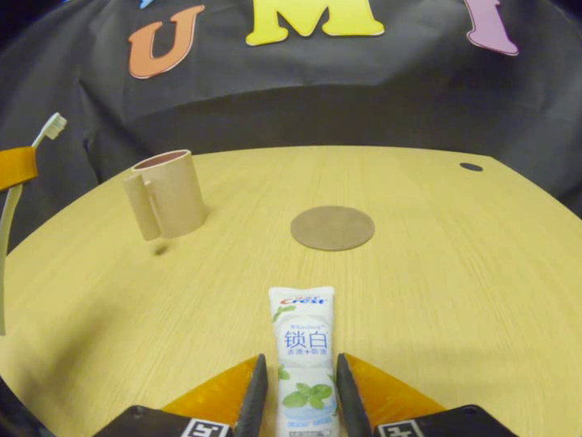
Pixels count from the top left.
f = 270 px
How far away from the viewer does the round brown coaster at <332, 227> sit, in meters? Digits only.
0.298
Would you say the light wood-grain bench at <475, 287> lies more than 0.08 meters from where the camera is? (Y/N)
Y
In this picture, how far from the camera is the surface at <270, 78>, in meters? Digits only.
0.587
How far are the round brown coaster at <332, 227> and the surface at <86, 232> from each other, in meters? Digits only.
0.443
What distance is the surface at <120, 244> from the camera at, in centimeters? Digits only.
32.2
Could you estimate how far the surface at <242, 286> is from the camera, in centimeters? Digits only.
22.3
